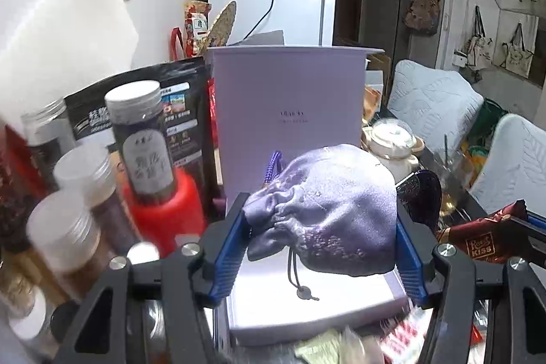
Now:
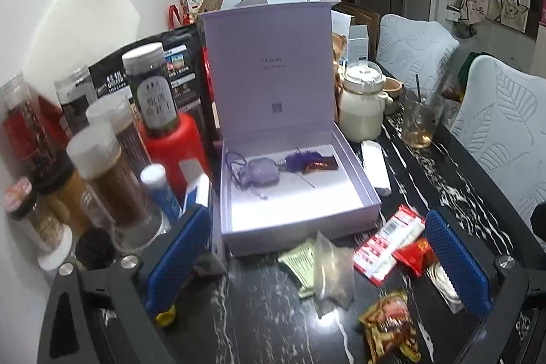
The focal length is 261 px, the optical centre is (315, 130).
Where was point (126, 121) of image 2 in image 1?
[107, 190]
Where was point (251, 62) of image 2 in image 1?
[267, 113]
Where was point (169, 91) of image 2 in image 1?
[165, 146]
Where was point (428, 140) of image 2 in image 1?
[452, 207]
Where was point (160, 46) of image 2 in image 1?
[157, 86]
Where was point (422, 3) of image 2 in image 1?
[430, 47]
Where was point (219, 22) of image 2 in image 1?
[232, 60]
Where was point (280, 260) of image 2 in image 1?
[297, 352]
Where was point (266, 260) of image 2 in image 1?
[280, 349]
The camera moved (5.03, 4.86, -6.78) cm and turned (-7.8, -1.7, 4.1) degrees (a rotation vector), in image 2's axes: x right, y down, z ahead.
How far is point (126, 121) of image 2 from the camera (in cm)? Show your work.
Same point in image 1: (107, 190)
Lens distortion: too large to triangulate
Depth by eye ~ 23.7 cm
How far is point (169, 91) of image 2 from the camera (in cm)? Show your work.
Same point in image 1: (165, 146)
Lens distortion: too large to triangulate
Depth by eye ~ 30.2 cm
